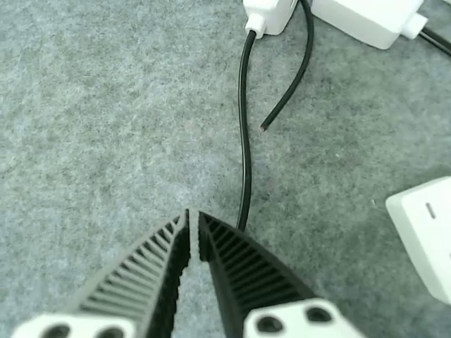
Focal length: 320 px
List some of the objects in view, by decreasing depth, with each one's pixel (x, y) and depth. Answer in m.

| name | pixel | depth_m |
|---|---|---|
| black cable | [431, 36] | 0.158 |
| black cable | [244, 205] | 0.149 |
| white power adapter | [378, 24] | 0.148 |
| white power adapter | [421, 215] | 0.126 |

